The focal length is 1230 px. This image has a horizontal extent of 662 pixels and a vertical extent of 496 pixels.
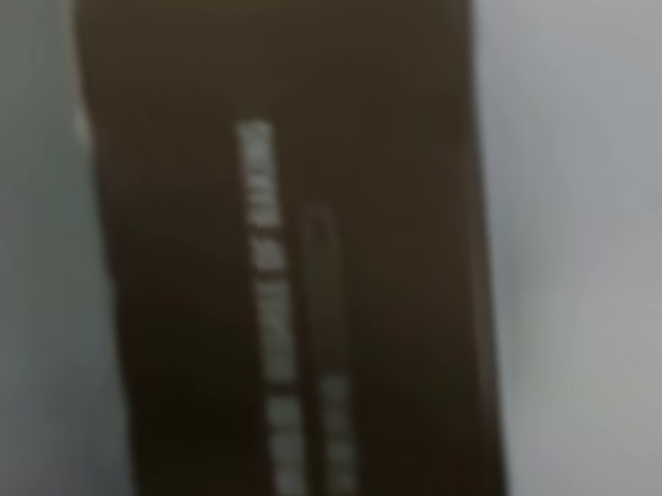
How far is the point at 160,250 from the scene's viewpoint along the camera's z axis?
0.108m

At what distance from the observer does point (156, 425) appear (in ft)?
0.363

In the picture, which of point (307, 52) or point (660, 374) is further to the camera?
point (660, 374)

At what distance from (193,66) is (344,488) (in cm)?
4.0

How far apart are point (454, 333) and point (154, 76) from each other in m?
0.034

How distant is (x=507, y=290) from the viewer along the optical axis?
175 mm

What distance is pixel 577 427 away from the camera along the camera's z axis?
17.7 cm

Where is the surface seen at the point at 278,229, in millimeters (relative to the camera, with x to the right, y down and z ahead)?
(-5, -2, 107)

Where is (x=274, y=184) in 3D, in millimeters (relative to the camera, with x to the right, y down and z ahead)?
(-5, -5, 106)

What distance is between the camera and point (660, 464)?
0.580ft

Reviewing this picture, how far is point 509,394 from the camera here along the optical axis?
177 mm

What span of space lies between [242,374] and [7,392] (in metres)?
0.084

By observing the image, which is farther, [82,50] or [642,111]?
[642,111]

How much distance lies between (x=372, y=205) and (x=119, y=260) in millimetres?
23

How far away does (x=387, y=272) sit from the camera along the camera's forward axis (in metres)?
0.107

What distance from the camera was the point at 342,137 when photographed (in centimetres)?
10.5

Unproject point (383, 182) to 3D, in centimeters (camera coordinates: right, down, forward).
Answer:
(0.4, -0.6, 10.6)

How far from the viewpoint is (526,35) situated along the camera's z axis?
0.168m

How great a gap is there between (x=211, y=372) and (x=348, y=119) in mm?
25

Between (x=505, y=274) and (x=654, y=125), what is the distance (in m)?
0.028

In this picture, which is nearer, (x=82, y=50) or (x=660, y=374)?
(x=82, y=50)
